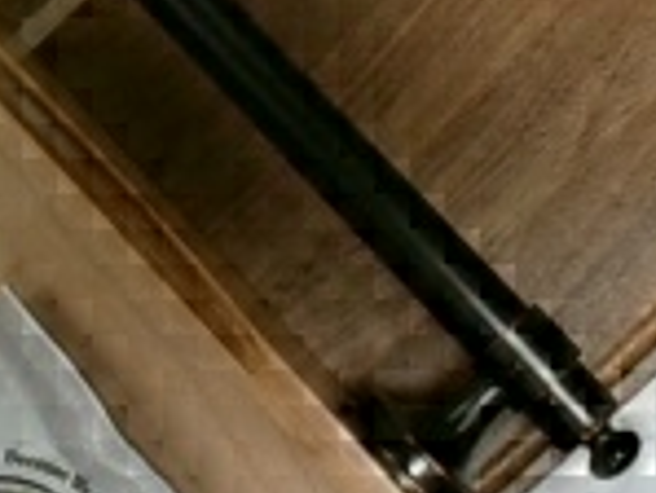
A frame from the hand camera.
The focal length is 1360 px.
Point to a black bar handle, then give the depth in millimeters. (270, 107), 387 mm
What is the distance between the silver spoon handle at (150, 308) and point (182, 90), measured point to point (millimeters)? no silver spoon handle in this image
